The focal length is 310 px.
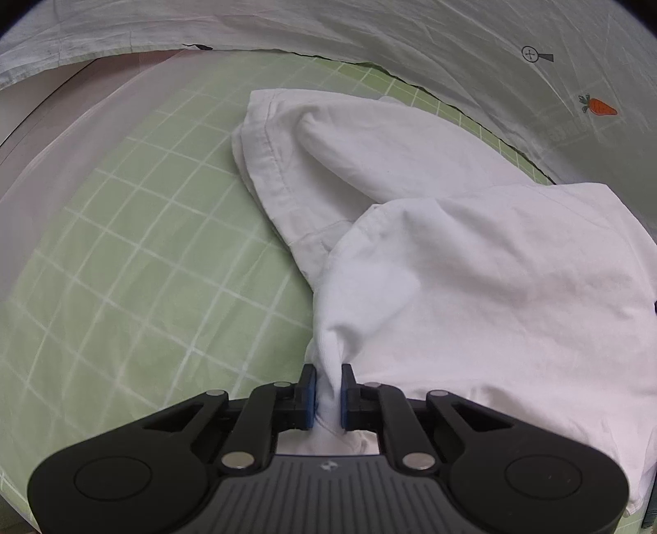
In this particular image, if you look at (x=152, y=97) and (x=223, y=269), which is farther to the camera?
(x=152, y=97)

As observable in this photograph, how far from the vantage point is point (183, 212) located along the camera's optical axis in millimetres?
221

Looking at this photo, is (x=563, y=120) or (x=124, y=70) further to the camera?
(x=563, y=120)

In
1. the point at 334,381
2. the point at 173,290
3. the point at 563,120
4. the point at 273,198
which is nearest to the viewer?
the point at 334,381

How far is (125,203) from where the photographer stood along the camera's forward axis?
0.210 meters

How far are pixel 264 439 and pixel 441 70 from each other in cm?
53.6

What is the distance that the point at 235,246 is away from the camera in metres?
0.222

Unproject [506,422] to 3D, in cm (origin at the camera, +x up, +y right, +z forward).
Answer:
(-3.5, 4.9, 7.0)

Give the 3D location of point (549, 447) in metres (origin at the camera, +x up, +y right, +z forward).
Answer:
(-0.036, 0.053, 0.053)

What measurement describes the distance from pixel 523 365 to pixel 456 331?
5.3 centimetres

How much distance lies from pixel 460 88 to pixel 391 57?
0.124 metres

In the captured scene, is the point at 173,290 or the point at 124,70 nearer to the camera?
the point at 173,290

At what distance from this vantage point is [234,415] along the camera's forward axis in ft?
0.282

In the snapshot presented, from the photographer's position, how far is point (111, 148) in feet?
0.739

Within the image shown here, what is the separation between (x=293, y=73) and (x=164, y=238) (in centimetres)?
28.6

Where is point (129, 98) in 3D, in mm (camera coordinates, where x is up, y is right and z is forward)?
(235, -237, 253)

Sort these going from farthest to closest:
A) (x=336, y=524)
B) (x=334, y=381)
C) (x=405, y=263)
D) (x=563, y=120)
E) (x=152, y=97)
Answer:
(x=563, y=120)
(x=152, y=97)
(x=405, y=263)
(x=334, y=381)
(x=336, y=524)

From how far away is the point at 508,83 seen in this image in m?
0.346

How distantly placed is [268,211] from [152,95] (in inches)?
9.41

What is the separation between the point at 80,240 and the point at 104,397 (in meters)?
0.128

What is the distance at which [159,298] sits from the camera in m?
0.195

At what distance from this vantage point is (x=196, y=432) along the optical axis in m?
0.067

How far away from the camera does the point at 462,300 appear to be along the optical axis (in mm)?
169
